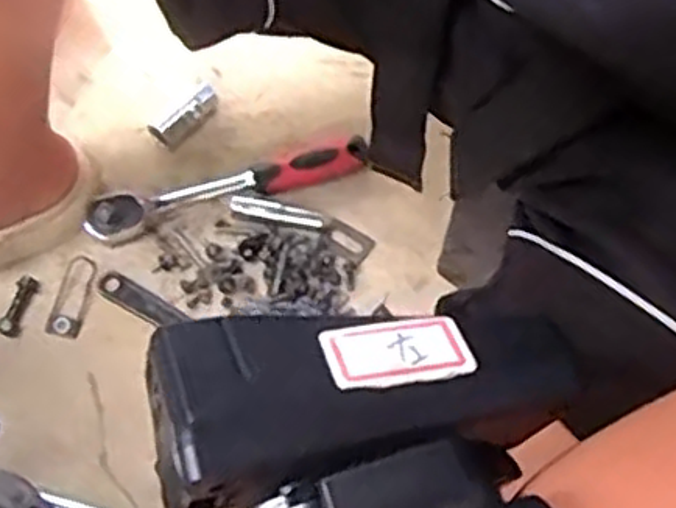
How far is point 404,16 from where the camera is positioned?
0.420m

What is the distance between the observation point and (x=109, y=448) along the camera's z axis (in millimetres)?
710

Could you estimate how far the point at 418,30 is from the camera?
1.381 feet

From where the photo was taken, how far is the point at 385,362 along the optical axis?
152 mm

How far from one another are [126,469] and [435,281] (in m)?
0.294

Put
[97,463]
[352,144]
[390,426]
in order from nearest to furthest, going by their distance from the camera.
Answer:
[390,426]
[97,463]
[352,144]

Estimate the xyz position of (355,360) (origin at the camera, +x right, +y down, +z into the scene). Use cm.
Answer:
(0.3, 1.7, 15.1)

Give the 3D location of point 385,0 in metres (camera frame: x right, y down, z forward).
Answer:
(0.021, -0.113, 0.419)

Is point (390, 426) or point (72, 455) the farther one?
point (72, 455)

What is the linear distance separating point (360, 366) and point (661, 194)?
168mm

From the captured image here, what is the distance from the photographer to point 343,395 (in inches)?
5.75

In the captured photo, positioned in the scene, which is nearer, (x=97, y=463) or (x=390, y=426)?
(x=390, y=426)

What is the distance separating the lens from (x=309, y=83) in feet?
2.792

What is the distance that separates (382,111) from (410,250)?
1.035ft

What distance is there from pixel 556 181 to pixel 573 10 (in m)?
0.115

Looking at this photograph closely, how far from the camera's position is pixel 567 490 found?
0.136 m

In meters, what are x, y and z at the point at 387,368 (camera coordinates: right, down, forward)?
(0.008, 0.019, 0.150)

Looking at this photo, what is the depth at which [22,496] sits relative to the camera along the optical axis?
0.562 m

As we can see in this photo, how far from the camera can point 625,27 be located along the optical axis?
22.8cm

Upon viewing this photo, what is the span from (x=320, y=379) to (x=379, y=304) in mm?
627

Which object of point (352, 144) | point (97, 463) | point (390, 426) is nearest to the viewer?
point (390, 426)

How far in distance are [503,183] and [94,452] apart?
439 mm
